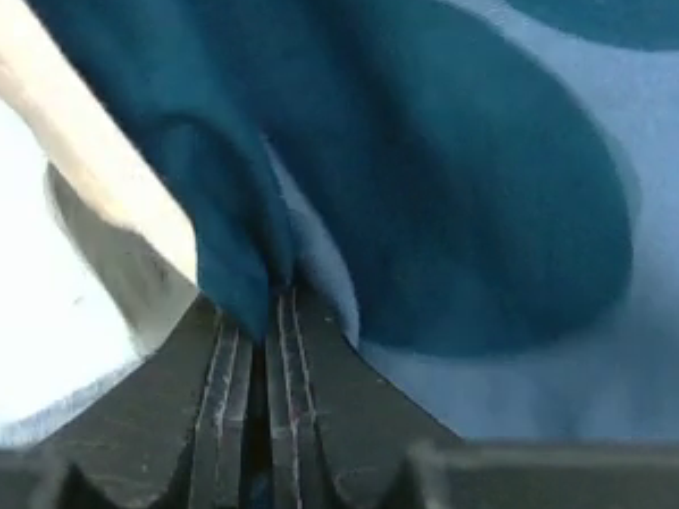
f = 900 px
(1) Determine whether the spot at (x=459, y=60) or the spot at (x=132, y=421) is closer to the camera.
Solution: The closer one is the spot at (x=132, y=421).
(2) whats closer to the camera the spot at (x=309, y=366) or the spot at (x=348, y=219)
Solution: Going with the spot at (x=309, y=366).
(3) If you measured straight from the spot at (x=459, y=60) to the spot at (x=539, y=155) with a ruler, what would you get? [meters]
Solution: Estimated: 0.020 m.
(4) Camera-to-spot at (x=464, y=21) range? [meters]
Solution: I'd say 0.146 m.
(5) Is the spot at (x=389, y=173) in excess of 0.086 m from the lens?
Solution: Yes
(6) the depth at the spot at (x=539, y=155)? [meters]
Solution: 0.146 m, roughly.
